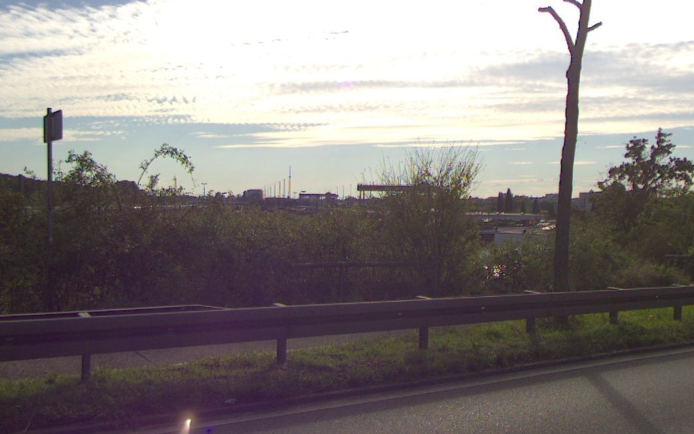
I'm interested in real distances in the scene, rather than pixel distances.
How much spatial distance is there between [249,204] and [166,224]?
1578 millimetres

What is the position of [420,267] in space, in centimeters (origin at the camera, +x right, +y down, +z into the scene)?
(134, 90, 1282)

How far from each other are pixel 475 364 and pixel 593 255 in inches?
440

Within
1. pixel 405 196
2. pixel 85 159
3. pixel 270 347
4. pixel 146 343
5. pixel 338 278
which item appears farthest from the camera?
pixel 405 196

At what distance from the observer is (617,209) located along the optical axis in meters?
28.9

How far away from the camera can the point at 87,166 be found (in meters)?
10.1

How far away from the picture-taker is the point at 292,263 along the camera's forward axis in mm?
10373

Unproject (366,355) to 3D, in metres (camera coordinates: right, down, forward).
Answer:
(0.19, 1.41, 7.25)

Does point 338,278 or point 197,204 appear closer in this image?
point 197,204

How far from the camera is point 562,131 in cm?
1036

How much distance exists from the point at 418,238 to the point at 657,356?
17.1 ft

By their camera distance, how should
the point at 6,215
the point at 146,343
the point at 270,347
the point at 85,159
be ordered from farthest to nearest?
the point at 85,159
the point at 6,215
the point at 270,347
the point at 146,343

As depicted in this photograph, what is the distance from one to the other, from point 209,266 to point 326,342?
8.27 ft

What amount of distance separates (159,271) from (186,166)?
248cm

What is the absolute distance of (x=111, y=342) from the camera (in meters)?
5.48

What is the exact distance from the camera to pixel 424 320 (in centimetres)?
767

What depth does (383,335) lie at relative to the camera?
8.44m

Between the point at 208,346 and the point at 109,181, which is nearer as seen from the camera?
the point at 208,346

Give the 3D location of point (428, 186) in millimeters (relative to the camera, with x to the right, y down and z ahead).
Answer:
(1564, -578, 13521)

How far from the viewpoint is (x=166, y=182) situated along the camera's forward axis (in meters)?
10.6

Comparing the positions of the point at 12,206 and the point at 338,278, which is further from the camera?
the point at 338,278

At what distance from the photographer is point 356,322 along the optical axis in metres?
7.07

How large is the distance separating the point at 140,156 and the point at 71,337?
572 cm
